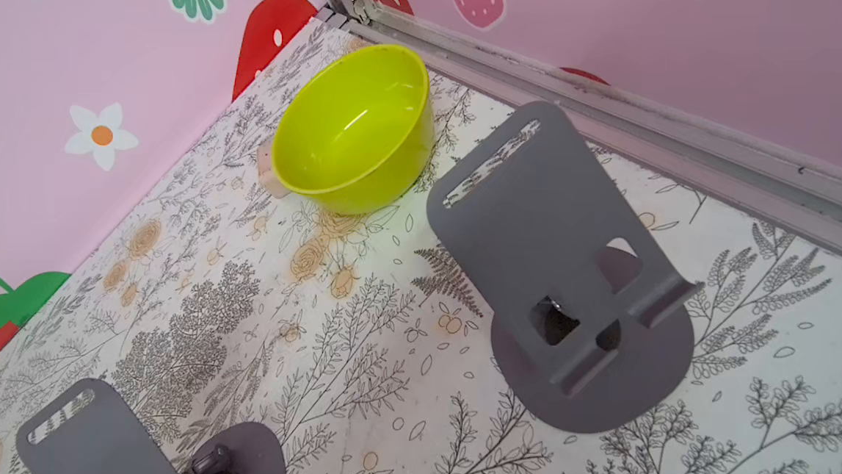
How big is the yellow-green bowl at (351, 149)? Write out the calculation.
Physical span ≈ 11.3 cm
Edge pixels: (321, 205), (402, 46)
Span in pixels = √((402 − 321)² + (205 − 46)²) = 178 px
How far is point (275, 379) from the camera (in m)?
0.31
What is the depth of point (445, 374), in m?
0.26
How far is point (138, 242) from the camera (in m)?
0.46
